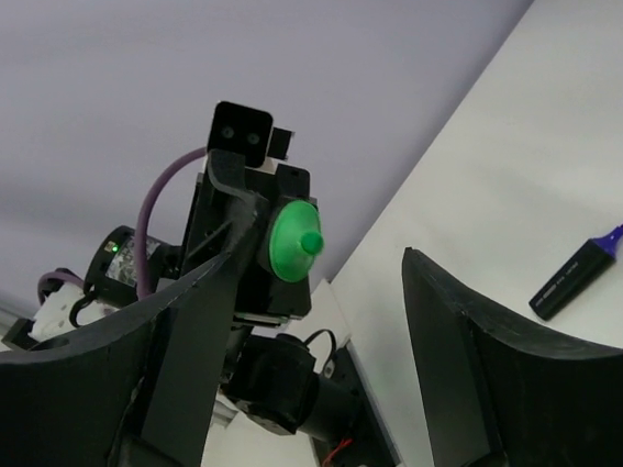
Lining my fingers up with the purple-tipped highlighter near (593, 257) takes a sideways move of 0.21 m to the right.
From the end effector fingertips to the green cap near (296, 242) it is 0.02 m.
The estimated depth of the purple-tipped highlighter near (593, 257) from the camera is 0.33 m.
